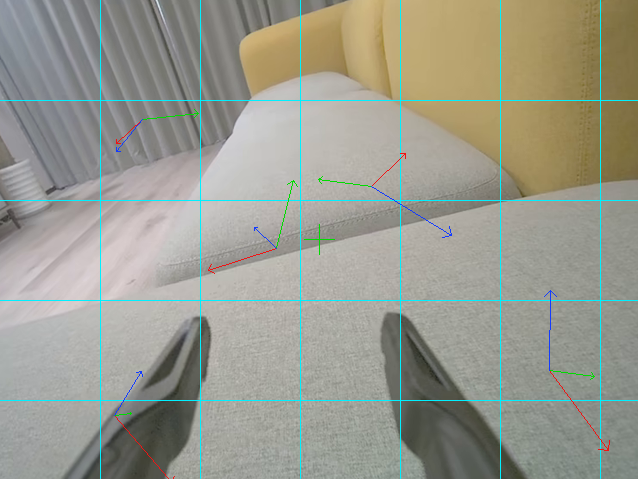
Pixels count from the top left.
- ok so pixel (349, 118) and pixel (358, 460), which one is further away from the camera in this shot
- Pixel (349, 118)
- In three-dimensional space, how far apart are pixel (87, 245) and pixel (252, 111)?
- ~994 mm
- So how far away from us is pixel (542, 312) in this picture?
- ~260 mm
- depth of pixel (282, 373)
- ~254 mm
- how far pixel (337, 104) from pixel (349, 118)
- ~260 mm
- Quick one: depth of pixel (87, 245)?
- ~1959 mm
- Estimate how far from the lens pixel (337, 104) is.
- ~1287 mm
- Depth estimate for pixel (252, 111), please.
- ~1867 mm
